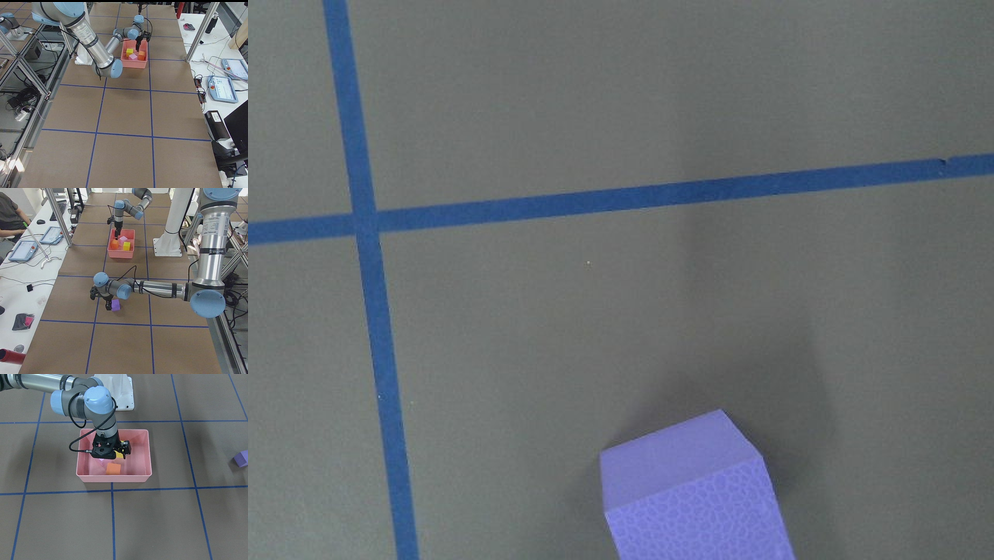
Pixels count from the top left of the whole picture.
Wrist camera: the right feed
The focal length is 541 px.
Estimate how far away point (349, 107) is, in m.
0.237
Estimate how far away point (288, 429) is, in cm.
24.6
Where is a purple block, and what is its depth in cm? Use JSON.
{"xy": [697, 497], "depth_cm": 19.7}
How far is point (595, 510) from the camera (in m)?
0.258
